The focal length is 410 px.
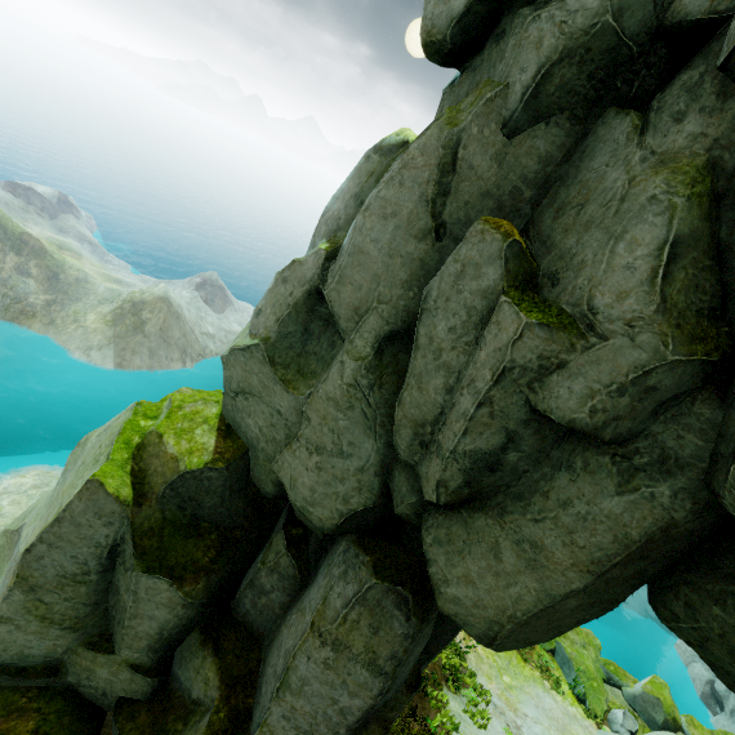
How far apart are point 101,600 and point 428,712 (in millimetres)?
9737

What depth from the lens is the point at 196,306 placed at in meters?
46.9

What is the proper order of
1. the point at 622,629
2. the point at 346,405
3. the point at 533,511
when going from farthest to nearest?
the point at 622,629 → the point at 346,405 → the point at 533,511

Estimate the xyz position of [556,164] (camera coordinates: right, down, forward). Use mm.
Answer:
(2245, -2395, 4922)

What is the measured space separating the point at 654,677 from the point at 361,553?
23.4 m

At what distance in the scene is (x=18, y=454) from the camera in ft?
88.4

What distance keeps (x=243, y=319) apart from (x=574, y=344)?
52.1 meters

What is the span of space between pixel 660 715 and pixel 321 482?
24.1 m

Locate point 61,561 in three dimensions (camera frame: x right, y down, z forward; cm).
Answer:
(-612, 390, 830)

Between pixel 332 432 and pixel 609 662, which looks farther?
pixel 609 662

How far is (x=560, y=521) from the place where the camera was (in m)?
4.59

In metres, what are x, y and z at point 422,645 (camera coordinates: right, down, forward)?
(1.01, 5.09, 7.31)

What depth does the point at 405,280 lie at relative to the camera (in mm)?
5804

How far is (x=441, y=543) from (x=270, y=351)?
4203 millimetres

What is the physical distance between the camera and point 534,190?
5.06 m

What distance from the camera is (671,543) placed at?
416 cm

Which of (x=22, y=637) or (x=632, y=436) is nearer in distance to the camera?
(x=632, y=436)

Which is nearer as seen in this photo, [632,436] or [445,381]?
[632,436]

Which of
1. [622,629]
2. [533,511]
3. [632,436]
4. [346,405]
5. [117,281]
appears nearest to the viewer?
[632,436]

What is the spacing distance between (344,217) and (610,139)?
3682mm

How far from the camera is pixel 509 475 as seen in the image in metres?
4.91

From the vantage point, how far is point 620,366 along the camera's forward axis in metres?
3.77

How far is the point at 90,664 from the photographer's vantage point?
8941 millimetres
